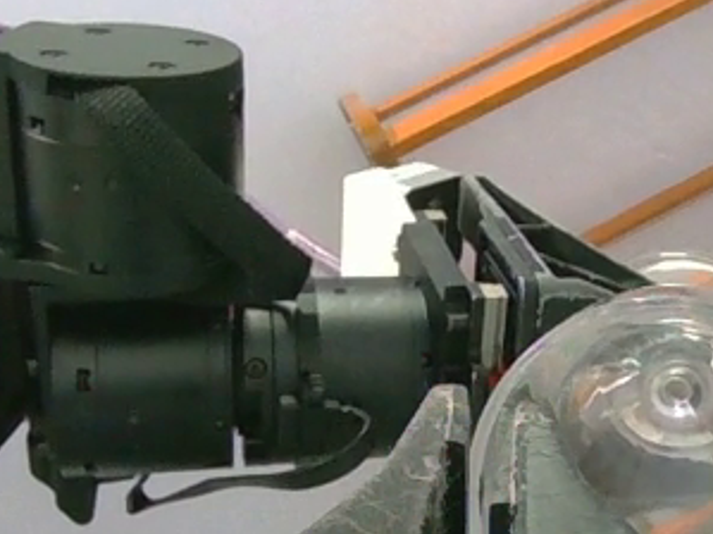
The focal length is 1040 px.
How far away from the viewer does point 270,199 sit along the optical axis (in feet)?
2.132

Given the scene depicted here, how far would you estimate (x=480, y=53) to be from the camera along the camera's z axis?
0.639 meters

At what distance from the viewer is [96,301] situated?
0.935 feet

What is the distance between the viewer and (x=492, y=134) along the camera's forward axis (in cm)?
65.3

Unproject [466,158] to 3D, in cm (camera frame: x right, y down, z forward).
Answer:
(7.1, -6.9, 65.7)

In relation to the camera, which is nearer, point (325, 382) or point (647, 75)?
point (325, 382)

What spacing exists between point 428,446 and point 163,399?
17.7 centimetres

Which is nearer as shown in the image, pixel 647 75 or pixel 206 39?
pixel 206 39

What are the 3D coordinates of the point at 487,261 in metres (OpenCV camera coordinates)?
(0.039, -0.002, 0.303)

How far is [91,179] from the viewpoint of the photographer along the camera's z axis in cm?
26.3

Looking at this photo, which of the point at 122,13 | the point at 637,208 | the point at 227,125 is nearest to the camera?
the point at 227,125

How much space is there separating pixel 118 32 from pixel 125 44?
0.041 feet

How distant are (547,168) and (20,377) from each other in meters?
0.431

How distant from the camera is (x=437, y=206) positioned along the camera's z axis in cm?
39.2

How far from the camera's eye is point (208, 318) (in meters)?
0.290

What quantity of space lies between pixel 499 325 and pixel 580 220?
41.6 cm

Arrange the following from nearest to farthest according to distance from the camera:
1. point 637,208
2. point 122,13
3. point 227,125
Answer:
point 227,125 → point 122,13 → point 637,208

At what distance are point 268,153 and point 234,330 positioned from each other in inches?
14.18

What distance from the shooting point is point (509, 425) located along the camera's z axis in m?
0.131

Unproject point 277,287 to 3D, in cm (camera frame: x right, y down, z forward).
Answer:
(-2.0, 0.6, 28.8)

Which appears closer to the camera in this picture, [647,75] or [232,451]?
[232,451]

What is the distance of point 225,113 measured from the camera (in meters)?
0.270

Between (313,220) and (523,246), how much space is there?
0.371 metres
